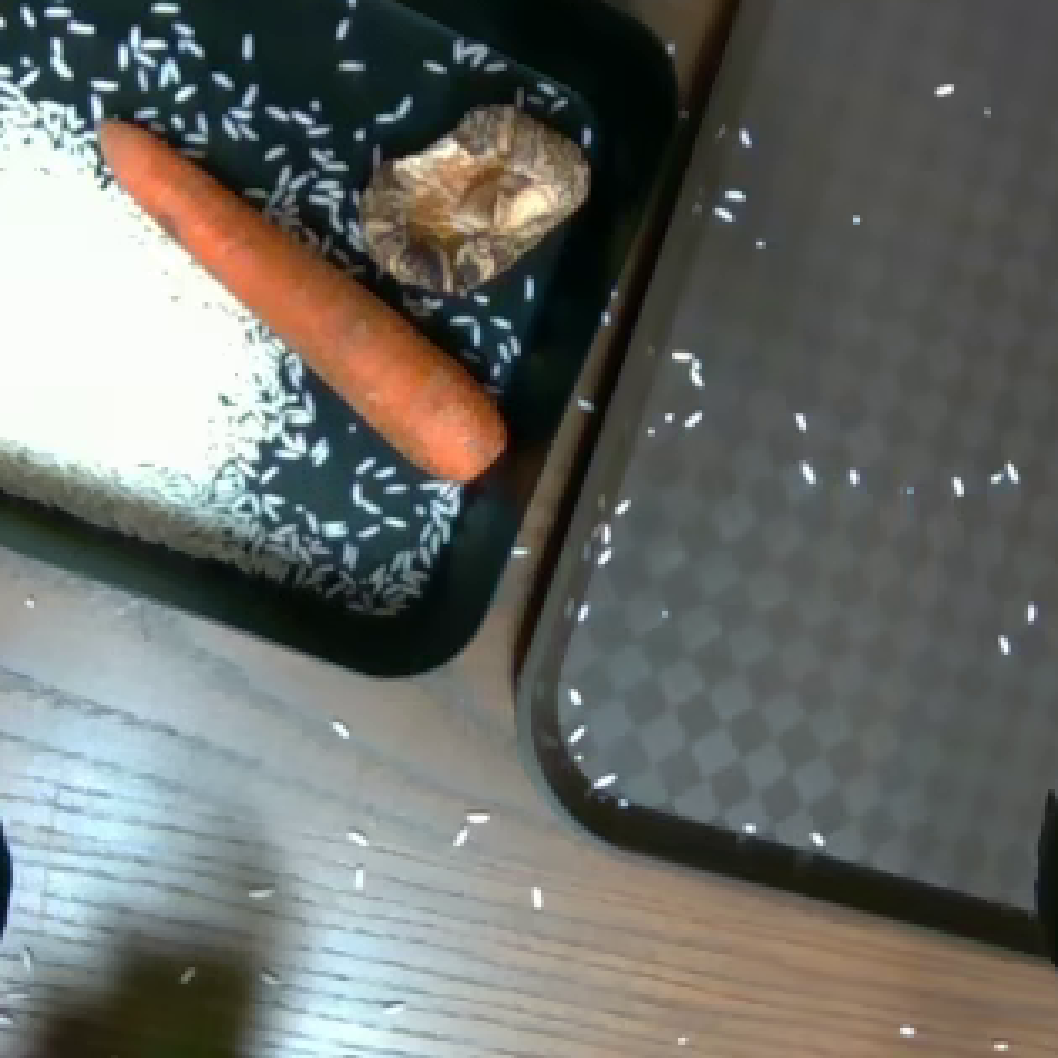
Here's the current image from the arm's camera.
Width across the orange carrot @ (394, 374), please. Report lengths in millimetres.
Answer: 22 millimetres
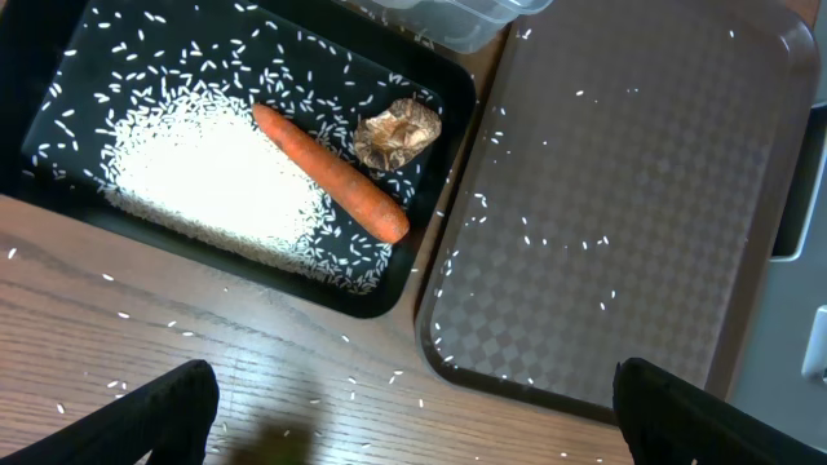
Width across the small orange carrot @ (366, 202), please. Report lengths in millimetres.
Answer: 22 millimetres
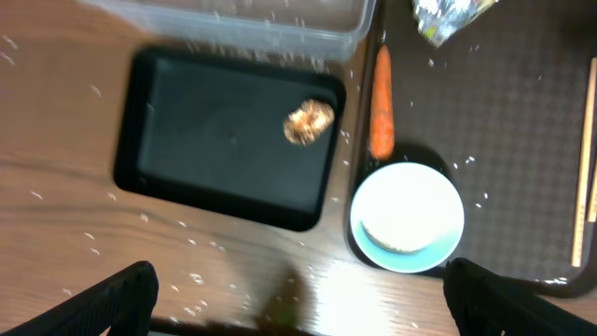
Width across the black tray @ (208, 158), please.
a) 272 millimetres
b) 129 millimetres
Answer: a)
